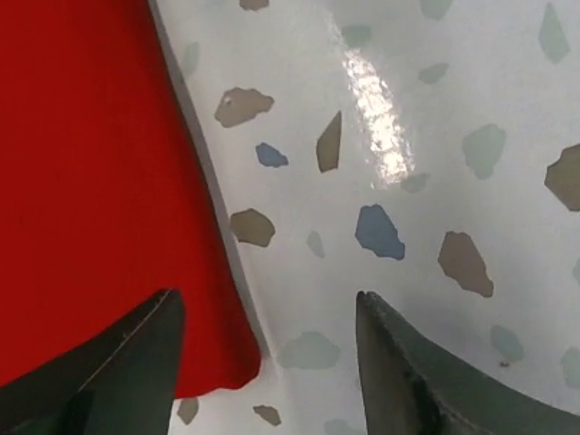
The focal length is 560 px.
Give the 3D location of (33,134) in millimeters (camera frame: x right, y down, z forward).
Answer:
(-93, -30, 204)

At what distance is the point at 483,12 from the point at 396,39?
24 mm

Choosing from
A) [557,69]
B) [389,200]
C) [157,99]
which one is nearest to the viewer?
[557,69]

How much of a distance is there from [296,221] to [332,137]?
2.9 cm

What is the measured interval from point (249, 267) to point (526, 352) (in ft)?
0.289

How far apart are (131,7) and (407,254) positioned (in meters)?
0.121

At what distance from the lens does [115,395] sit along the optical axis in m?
0.089

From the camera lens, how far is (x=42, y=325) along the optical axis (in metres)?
0.215

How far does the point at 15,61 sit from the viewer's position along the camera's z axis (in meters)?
0.205

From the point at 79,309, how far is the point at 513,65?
0.549ft

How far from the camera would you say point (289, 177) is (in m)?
0.177

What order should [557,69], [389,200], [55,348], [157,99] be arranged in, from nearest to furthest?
[557,69] → [389,200] → [157,99] → [55,348]

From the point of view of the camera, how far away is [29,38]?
202mm

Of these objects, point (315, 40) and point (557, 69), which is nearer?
point (557, 69)

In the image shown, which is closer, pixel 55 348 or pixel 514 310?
pixel 514 310

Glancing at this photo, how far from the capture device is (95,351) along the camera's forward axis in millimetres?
101

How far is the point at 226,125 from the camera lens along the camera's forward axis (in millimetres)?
184

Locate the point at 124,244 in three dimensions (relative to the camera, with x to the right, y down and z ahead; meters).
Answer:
(-0.058, 0.009, 0.197)

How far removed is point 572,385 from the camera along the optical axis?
15.3 centimetres

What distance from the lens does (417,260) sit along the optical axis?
165 millimetres

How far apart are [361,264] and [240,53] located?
77mm

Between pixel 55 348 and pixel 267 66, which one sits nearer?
pixel 267 66

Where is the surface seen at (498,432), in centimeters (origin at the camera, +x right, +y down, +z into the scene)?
(2.3, 2.4, 6.2)
